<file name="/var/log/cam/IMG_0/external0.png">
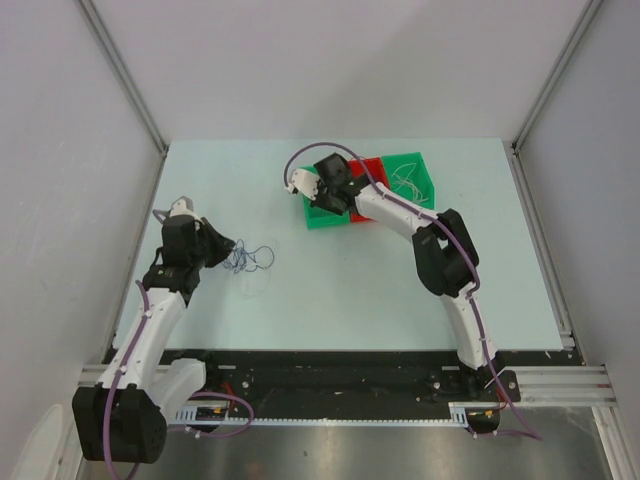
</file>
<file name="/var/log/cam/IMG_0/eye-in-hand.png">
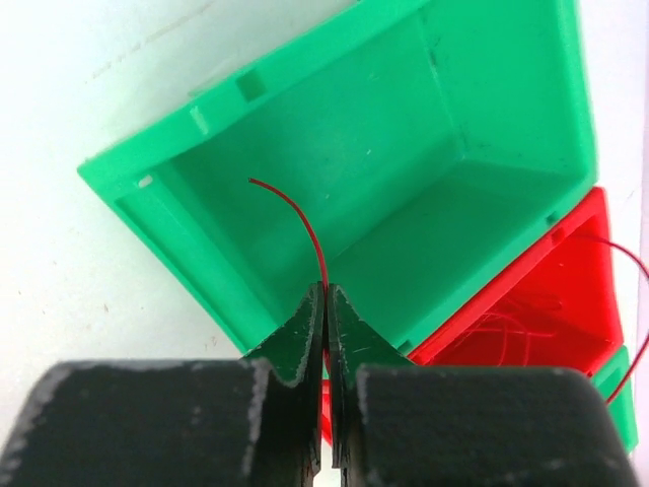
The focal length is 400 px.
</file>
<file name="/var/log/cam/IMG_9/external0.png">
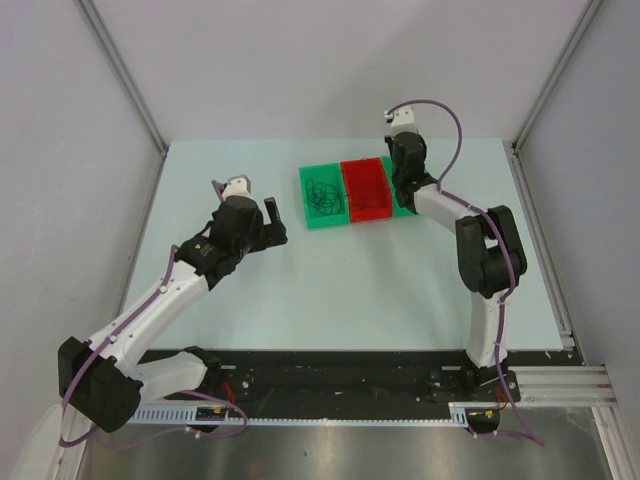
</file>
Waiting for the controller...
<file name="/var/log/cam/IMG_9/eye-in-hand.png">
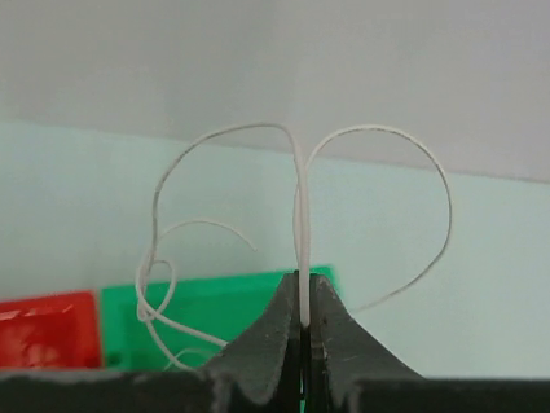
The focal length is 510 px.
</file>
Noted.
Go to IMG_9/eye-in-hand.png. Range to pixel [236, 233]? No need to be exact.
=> 0.36 m
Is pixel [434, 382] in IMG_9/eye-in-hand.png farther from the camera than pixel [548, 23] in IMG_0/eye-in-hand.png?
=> no
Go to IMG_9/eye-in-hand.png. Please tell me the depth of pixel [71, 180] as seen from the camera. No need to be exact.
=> 0.36 m
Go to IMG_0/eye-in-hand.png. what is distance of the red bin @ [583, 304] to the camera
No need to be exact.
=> 0.23 m
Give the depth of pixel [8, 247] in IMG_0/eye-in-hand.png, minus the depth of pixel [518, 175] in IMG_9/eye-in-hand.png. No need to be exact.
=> -0.30 m
